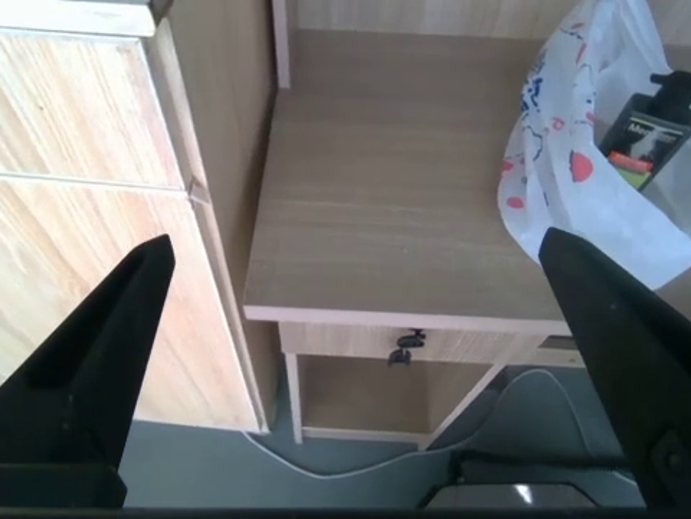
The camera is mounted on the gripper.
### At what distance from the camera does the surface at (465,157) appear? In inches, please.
22.9 inches

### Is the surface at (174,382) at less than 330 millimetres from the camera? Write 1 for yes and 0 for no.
0

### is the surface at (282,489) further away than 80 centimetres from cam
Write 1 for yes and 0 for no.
1

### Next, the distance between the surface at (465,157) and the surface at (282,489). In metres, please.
0.778 metres

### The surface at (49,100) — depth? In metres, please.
0.308 metres

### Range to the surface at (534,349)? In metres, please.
0.555 metres

